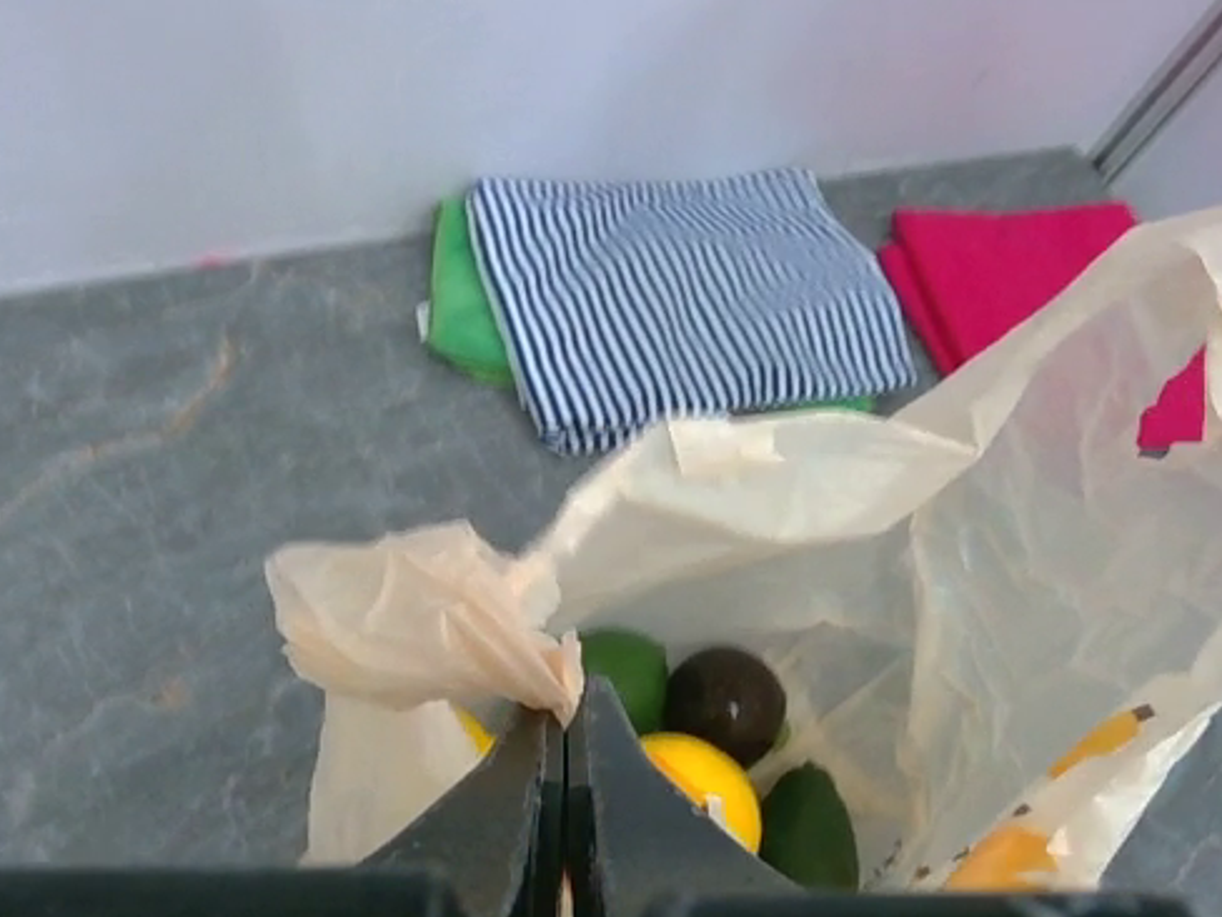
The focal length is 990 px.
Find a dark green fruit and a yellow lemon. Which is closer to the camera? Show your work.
Dark green fruit: at (724, 695), depth ≈ 45.3 cm
Yellow lemon: at (707, 777), depth ≈ 40.2 cm
Comparison: 40.2 < 45.3
Closer: yellow lemon
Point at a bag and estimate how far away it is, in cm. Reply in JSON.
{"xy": [1002, 607], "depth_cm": 35.4}
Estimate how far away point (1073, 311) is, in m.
0.275
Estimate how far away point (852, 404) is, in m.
0.661
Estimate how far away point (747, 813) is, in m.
0.401
